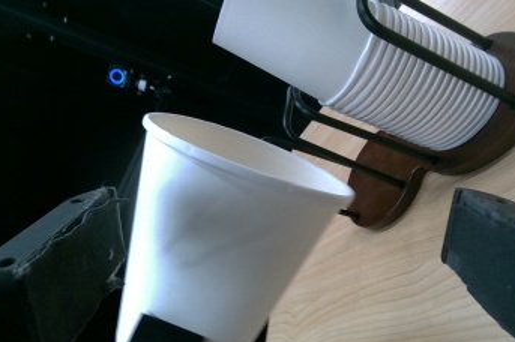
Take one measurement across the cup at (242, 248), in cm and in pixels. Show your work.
Physical size ~ 6.0 cm
Opposite edges: (133, 234), (305, 256)
Size in pixels = sqrt((305 - 133)**2 + (256 - 234)**2) = 173 px
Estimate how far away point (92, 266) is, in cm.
7.1
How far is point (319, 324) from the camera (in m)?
0.357
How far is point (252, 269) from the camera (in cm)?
10.1
